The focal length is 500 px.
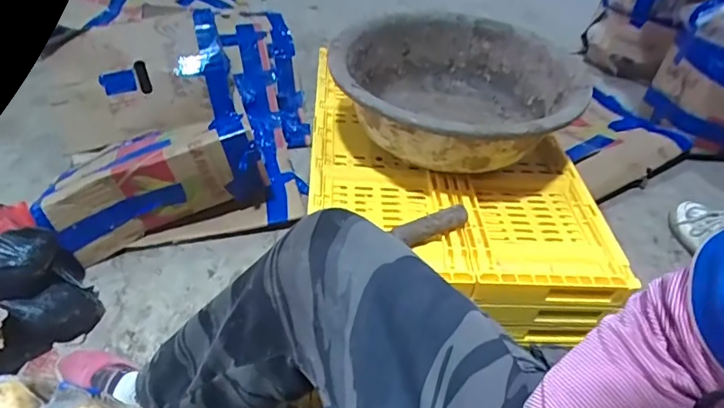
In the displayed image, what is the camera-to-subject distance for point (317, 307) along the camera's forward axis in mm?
408

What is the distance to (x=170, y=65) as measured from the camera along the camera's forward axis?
104.2cm

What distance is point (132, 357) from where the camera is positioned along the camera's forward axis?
78.5cm

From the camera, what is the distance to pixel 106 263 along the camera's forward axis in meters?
0.905

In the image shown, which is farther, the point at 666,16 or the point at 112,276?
the point at 666,16

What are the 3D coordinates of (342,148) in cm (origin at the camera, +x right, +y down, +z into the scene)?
(-2.8, -8.0, 72.3)

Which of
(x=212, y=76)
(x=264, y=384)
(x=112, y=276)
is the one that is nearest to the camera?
(x=264, y=384)

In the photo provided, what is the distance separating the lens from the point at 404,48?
0.780 meters

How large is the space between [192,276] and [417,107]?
501 mm

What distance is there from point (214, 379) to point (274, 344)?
0.113 metres

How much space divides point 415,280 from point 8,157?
41.37 inches

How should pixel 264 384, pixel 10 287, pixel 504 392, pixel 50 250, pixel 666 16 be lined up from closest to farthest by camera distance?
pixel 504 392, pixel 264 384, pixel 10 287, pixel 50 250, pixel 666 16

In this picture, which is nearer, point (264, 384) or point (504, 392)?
point (504, 392)

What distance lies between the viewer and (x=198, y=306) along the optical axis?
2.920 ft

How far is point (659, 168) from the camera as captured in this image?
1229mm

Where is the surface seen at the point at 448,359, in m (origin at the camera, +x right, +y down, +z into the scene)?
(0.066, 0.118, 0.381)

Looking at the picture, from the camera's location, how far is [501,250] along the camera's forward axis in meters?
0.619

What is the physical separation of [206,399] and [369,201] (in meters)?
0.306

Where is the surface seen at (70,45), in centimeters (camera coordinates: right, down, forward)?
(-59.5, -32.4, 102.3)

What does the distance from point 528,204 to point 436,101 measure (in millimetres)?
241

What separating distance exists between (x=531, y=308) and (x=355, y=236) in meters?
0.286

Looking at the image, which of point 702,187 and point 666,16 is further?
point 666,16

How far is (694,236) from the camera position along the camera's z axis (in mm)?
1046
